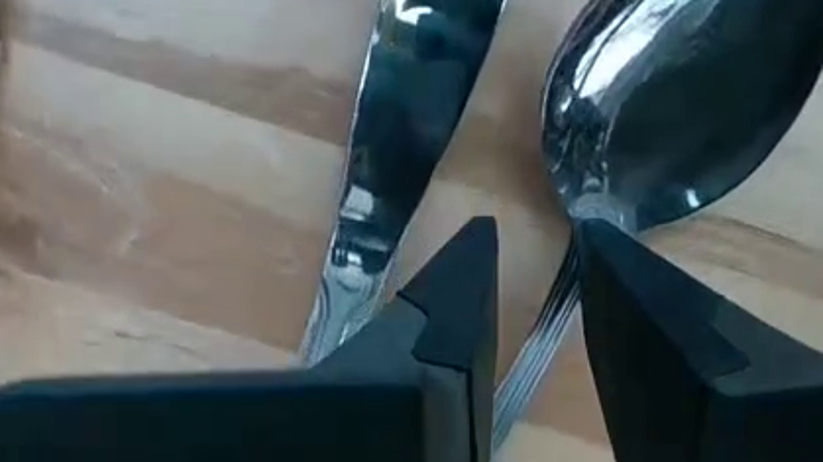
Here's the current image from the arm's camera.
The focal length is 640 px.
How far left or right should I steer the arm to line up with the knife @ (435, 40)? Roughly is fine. left: 2 cm
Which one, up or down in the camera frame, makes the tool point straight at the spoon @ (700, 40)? up
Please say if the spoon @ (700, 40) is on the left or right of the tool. right
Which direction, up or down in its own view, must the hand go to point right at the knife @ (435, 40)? up
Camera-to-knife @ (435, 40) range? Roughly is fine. 10 cm
